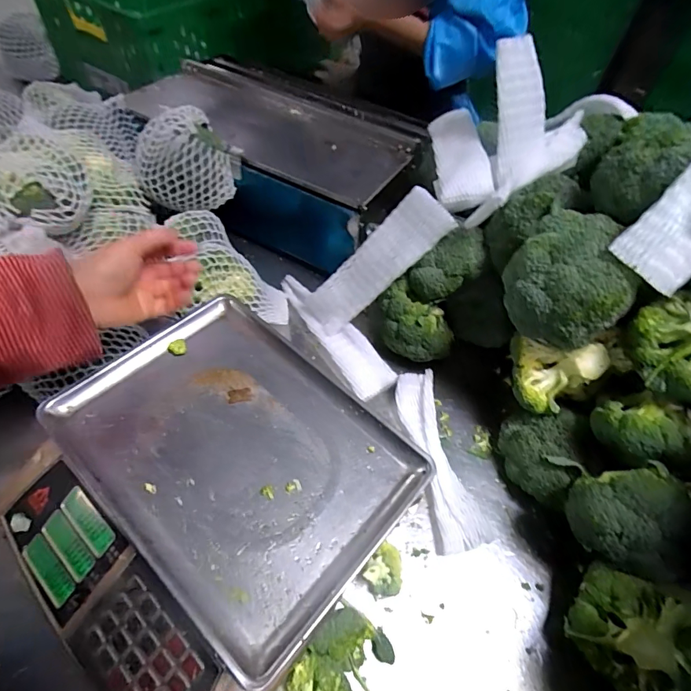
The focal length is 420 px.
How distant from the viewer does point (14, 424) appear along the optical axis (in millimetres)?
591

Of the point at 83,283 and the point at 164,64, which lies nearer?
the point at 83,283

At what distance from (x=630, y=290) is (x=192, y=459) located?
45.0 centimetres

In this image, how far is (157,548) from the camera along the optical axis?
36.7 centimetres

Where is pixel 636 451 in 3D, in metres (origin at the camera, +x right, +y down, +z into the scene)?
(0.284, 0.103, 0.411)

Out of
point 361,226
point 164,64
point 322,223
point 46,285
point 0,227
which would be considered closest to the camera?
point 46,285

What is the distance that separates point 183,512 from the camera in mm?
387

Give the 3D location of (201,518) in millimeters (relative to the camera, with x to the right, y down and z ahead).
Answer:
(-133, 159, 387)

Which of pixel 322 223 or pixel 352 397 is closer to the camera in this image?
pixel 352 397

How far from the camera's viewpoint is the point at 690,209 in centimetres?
37.0

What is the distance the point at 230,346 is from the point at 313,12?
0.679m

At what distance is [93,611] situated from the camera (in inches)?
15.25

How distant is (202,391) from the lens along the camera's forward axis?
467 millimetres

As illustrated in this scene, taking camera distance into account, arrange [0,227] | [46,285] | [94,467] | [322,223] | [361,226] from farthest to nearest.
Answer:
[322,223]
[361,226]
[0,227]
[94,467]
[46,285]

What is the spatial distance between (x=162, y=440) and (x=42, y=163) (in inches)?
14.38

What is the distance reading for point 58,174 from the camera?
49.1 centimetres

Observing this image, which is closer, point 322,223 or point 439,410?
point 439,410

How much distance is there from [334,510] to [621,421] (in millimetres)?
297

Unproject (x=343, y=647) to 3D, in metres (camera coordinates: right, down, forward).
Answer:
(-0.002, 0.284, 0.396)

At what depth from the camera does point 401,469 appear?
0.430 meters

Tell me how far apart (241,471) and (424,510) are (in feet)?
0.788

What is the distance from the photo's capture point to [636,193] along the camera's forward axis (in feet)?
1.338

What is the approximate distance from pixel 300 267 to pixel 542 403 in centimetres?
46.0
